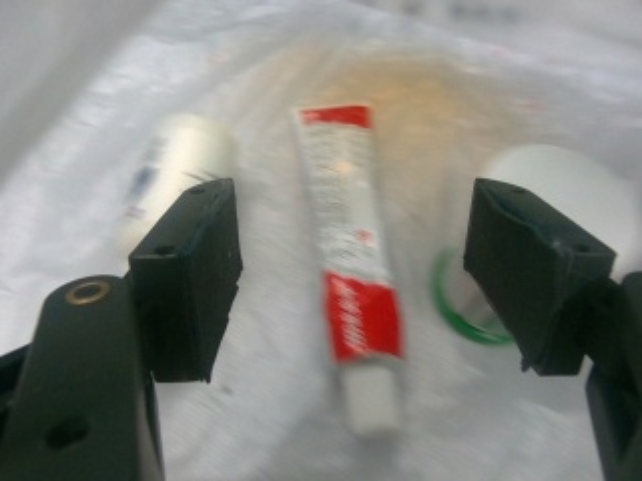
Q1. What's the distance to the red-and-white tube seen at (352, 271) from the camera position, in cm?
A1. ~14.0 centimeters

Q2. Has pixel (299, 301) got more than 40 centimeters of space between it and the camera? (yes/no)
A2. No

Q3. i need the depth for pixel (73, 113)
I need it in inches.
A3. ~7.2 inches

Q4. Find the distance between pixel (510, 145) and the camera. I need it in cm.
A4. ~18.4 centimeters

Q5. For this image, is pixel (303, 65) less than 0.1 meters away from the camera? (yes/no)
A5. No

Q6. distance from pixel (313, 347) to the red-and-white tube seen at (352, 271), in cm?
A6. ~2.7 centimeters

